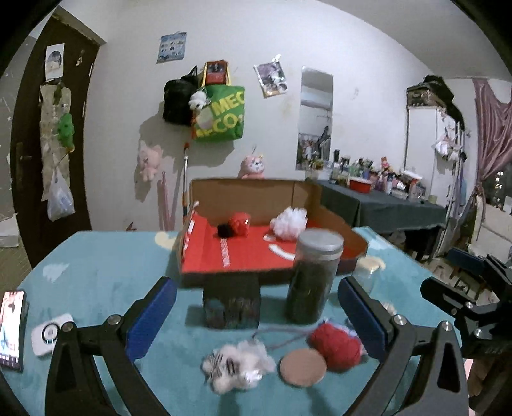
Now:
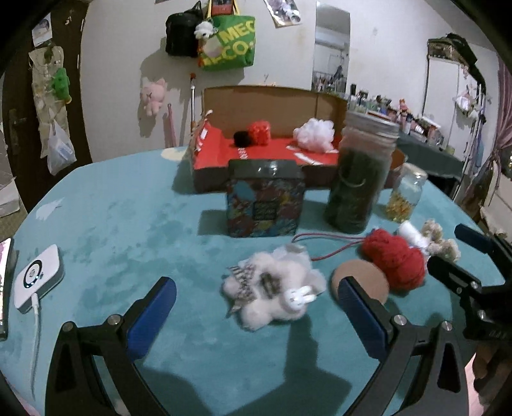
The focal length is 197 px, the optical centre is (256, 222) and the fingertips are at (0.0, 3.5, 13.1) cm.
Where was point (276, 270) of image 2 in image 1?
[237, 358]
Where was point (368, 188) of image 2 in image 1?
[315, 294]
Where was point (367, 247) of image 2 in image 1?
[313, 338]
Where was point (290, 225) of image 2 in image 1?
[252, 323]
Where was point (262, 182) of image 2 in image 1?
[228, 299]
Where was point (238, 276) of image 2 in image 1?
[212, 359]
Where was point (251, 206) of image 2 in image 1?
[221, 313]
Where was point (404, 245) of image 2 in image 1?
[341, 337]
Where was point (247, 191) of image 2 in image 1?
[218, 304]
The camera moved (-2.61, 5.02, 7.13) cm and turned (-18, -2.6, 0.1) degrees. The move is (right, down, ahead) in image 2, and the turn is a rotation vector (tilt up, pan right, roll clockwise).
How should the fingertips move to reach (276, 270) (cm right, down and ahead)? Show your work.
In image 1: (237, 358)
Lens distortion: too large to triangulate
Depth by eye ~ 13.8 cm
Right of the camera = (x - centre x) * depth / focal length = (276 - 256) * 13.8 / 197 = 1.4 cm
Down from the camera = (y - centre y) * depth / focal length = (270 - 222) * 13.8 / 197 = 3.4 cm
From the fingertips = (right, down, depth) - fingertips = (1.4, 3.4, 13.8) - (0.0, 3.5, 13.1) = (1.4, -0.1, 0.7) cm
Between the fingers? maybe
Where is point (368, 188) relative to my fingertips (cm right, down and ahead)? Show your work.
In image 1: (315, 294)
Lens distortion: too large to triangulate
Depth by eye ~ 16.7 cm
Right of the camera ~ 10.9 cm
Down from the camera ~ -3.2 cm
From the fingertips = (right, down, depth) - fingertips = (10.9, -3.2, 16.7) - (0.0, 3.5, 13.1) = (10.9, -6.7, 3.6) cm
Between the fingers? no
